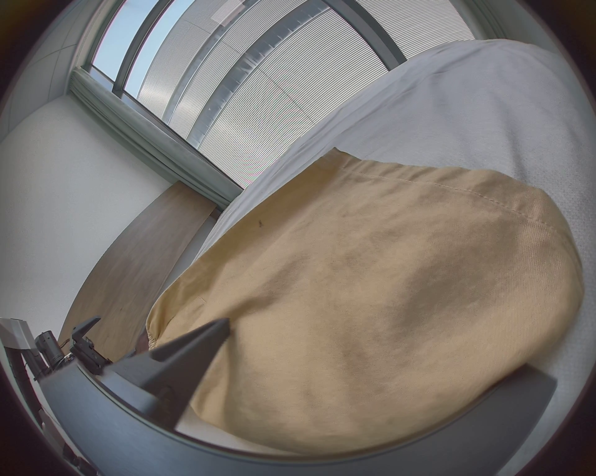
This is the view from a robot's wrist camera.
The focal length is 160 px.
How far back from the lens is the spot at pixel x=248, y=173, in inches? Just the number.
45.4
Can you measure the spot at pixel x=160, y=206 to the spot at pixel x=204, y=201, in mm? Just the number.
349
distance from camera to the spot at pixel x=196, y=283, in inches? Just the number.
8.1
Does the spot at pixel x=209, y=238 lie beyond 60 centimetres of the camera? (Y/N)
Y.
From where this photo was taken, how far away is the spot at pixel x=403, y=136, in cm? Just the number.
13.2
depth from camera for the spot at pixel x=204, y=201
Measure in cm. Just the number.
116.6
